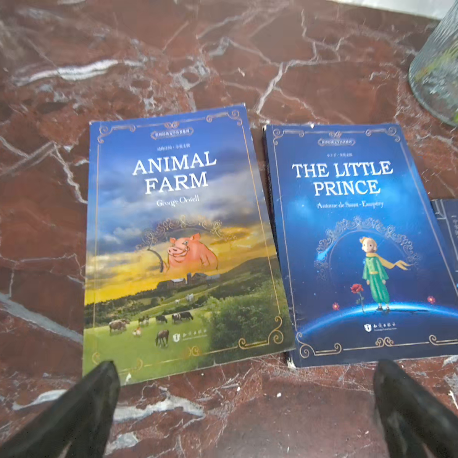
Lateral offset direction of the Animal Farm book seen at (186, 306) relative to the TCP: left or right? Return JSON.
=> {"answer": "left"}
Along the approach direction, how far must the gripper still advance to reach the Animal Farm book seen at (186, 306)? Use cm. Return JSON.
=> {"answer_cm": 8.4}
